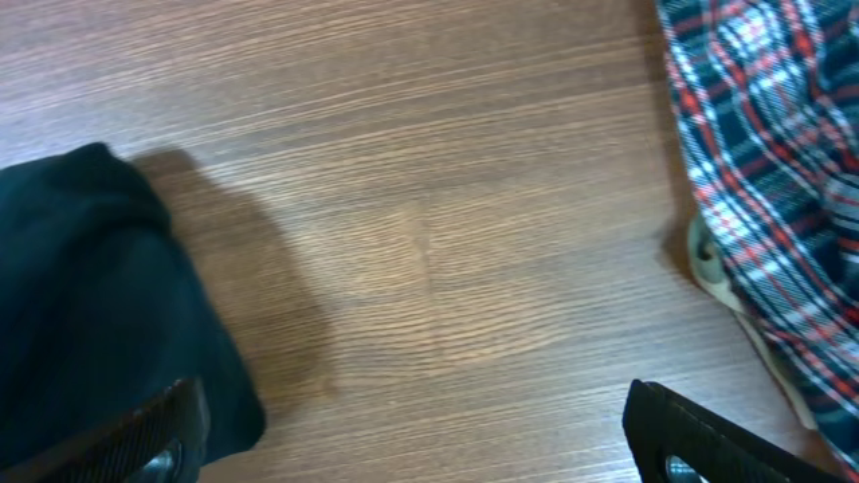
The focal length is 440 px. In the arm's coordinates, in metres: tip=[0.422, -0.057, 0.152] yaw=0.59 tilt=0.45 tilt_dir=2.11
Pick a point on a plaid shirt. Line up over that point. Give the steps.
Plaid shirt: at (761, 55)
Spot straight below the gripper: (420, 306)
Error right in the image ≈ 0.190 m
Error up in the image ≈ 0.142 m
Image right, in the arm's axes = (cos(yaw), sin(yaw)) = (cos(0.59), sin(0.59)) = (0.831, 0.556)
Image up, in the arm's axes = (-sin(yaw), cos(yaw)) = (-0.556, 0.831)
Move = error right × image right + error up × image up = 0.190 × (0.831, 0.556) + 0.142 × (-0.556, 0.831) = (0.079, 0.224) m
New position = tip + move = (0.422, -0.057) + (0.079, 0.224) = (0.501, 0.167) m
Distance to move = √(0.079² + 0.224²) = 0.238 m
Lined up already (within 0.02 m)? 0.238 ≥ 0.02, so no
